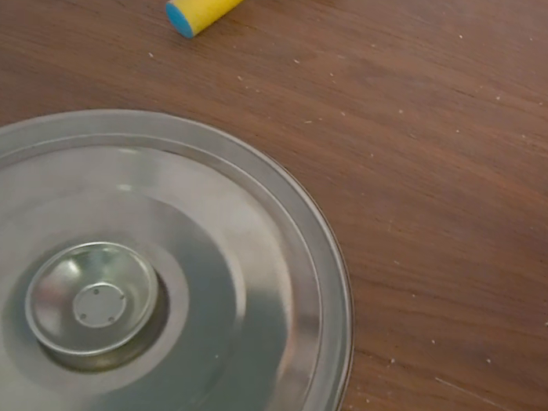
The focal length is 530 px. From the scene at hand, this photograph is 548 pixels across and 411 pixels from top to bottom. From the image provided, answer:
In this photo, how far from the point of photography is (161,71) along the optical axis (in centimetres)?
41.7

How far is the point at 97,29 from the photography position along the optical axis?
1.412ft

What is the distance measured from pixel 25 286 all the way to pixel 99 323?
4.2 centimetres

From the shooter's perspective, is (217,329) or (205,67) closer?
(217,329)

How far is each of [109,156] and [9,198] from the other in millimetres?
53

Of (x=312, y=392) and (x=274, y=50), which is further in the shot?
(x=274, y=50)

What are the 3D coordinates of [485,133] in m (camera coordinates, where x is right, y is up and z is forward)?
(0.177, 0.057, 0.416)

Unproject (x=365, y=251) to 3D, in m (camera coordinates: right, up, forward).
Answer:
(0.064, -0.030, 0.362)

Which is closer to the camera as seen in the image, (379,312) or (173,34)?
(379,312)

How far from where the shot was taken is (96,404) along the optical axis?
30.6 centimetres

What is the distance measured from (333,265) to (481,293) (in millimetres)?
107

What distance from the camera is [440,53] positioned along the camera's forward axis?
1.496ft

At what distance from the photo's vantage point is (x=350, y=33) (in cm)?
45.8

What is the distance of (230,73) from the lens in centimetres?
42.3

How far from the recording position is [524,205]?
38.6 centimetres

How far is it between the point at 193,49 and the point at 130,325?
7.91 inches

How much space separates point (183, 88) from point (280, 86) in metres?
0.067

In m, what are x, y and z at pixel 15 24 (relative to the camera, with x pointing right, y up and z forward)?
(-0.162, 0.115, 0.425)

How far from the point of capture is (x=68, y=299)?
32.6 centimetres

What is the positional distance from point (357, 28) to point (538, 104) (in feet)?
0.581

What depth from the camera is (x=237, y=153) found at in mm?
383
